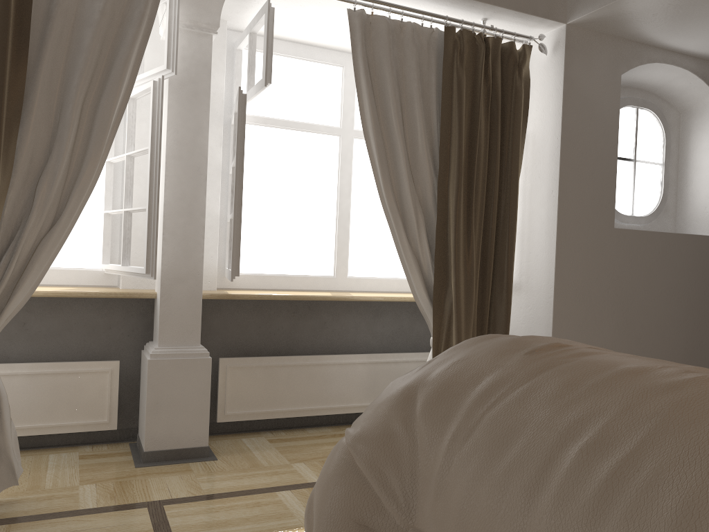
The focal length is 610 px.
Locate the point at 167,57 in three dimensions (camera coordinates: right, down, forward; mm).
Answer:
(-846, -943, 2782)

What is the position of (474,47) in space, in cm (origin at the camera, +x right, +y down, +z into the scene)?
(62, -112, 315)

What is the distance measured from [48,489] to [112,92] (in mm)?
1656

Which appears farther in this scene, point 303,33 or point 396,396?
point 303,33

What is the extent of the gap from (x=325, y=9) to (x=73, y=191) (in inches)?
63.1

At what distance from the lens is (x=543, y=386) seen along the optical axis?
2.41 ft

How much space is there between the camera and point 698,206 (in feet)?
12.6

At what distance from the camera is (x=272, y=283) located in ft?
12.0

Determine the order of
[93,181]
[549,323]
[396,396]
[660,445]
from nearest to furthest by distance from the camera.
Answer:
[660,445], [396,396], [93,181], [549,323]

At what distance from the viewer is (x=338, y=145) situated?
12.6 feet

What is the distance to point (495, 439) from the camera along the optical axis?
2.30 feet

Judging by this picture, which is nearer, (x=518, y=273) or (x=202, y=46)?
(x=202, y=46)

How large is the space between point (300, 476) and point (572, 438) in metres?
2.37

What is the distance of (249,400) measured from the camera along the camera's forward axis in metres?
3.41

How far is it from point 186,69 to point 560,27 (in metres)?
1.97

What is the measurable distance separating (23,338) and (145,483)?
1008 millimetres

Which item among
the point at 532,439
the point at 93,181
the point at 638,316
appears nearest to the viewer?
the point at 532,439

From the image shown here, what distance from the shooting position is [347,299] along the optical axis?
349cm

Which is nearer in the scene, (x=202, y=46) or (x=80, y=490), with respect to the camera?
(x=80, y=490)

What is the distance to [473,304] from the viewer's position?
3.11 metres

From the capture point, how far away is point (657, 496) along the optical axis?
20.3 inches

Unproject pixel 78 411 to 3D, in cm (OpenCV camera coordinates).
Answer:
(-137, 72, 305)

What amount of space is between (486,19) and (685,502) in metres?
3.14
